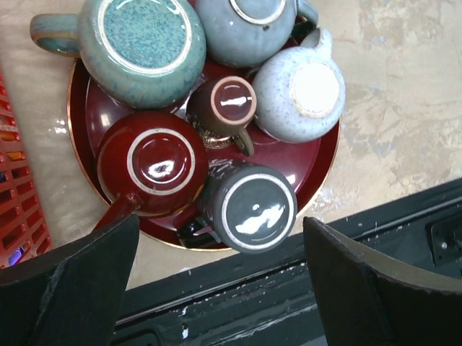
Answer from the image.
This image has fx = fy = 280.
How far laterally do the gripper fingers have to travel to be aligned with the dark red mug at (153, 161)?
Left: 5.8 centimeters
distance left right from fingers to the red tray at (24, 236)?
Left: 16.3 centimeters
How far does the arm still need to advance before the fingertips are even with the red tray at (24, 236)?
Approx. 3.4 centimeters
